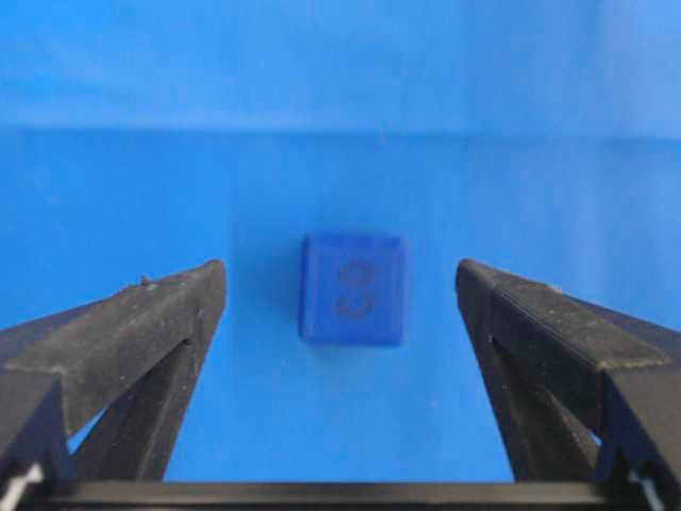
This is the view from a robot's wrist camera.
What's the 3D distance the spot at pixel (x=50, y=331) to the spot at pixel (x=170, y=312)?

2.5 centimeters

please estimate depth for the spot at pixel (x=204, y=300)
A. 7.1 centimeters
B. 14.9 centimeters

B

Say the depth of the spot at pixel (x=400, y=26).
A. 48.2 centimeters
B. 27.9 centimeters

B

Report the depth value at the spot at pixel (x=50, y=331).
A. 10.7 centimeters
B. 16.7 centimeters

A

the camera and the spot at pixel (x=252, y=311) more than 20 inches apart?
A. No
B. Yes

A

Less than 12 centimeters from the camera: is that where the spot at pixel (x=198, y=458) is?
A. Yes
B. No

B

